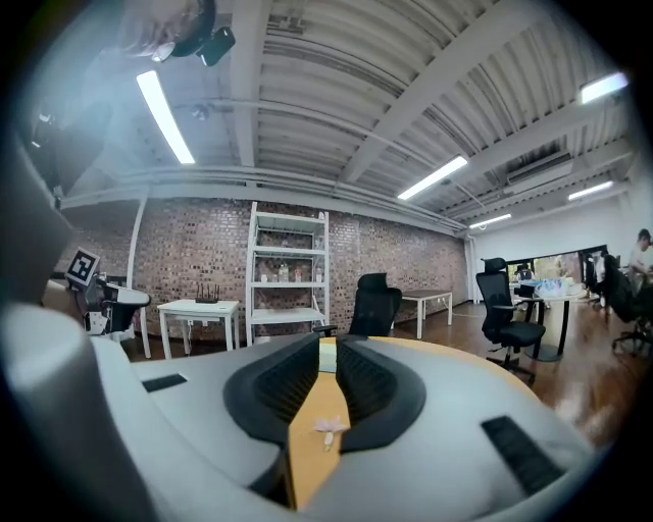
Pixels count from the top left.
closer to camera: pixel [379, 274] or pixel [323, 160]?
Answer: pixel [379, 274]
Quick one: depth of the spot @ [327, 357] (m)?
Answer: about 0.47 metres
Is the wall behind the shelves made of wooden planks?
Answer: No, it's brick.
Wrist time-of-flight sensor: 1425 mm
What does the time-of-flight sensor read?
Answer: 1425 mm
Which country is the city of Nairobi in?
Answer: Kenya
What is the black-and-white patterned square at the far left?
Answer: A printed square marker.
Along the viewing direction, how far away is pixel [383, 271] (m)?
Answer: about 2.83 metres
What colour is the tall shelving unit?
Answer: The tall shelving unit is white.
